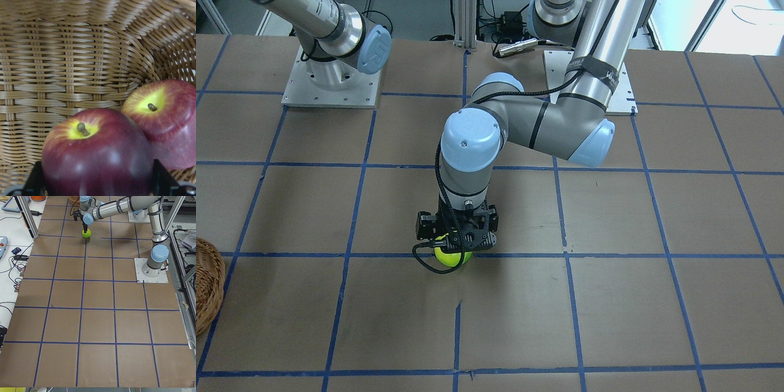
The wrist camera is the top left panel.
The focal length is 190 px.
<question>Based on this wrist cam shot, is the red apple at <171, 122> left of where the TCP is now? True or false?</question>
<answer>False.</answer>
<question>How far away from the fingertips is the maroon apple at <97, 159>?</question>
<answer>~5.4 cm.</answer>
